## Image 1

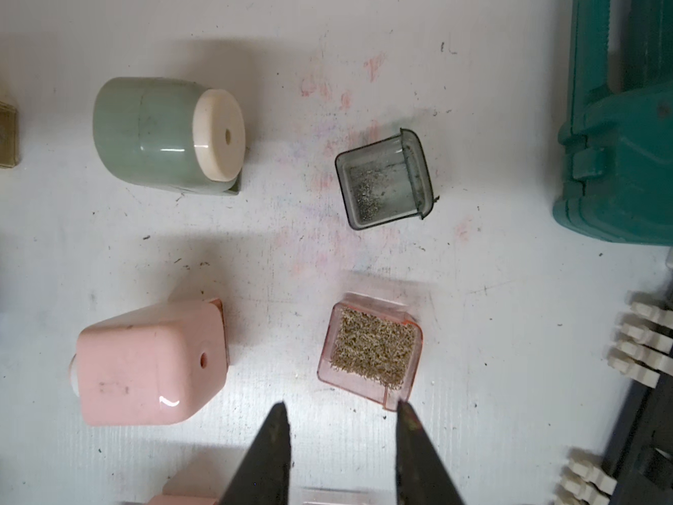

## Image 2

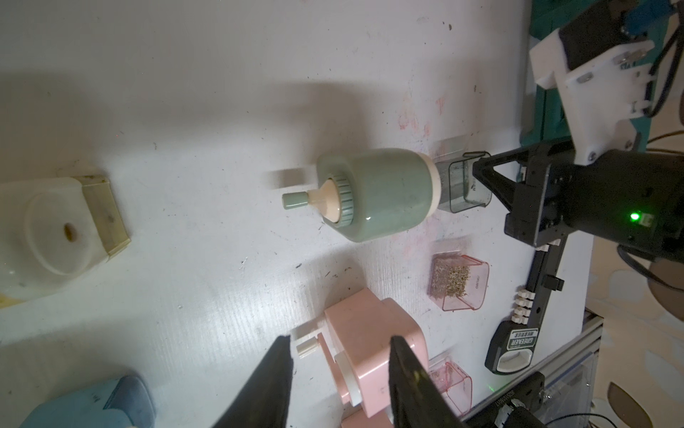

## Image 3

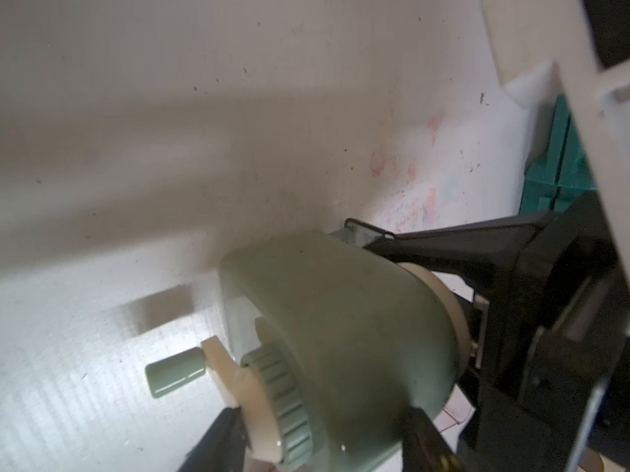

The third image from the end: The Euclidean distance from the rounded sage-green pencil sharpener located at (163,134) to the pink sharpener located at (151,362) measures 11.4 centimetres.
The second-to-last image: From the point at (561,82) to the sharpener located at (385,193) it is 15.2 centimetres.
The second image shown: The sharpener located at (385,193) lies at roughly 14.4 centimetres from the camera.
